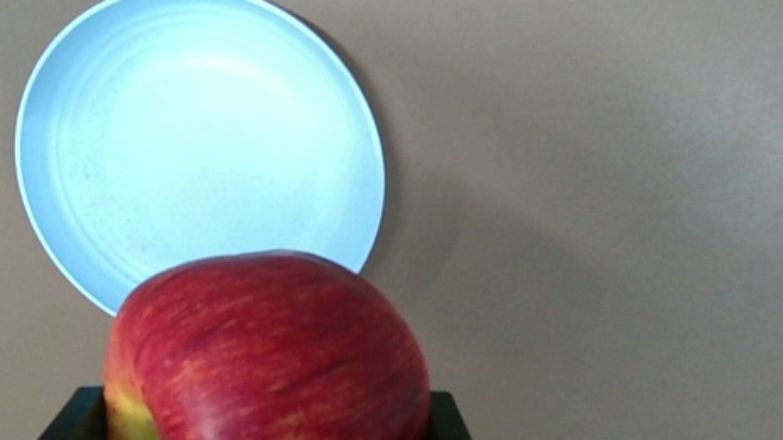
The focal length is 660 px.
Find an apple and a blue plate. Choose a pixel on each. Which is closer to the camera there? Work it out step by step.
Apple: pixel (269, 378), depth ≈ 11.5 cm
Blue plate: pixel (193, 127), depth ≈ 35.7 cm
Depths: 11.5 < 35.7
Closer: apple
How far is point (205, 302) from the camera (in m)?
0.129
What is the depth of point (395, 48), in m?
0.335
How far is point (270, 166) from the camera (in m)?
0.357
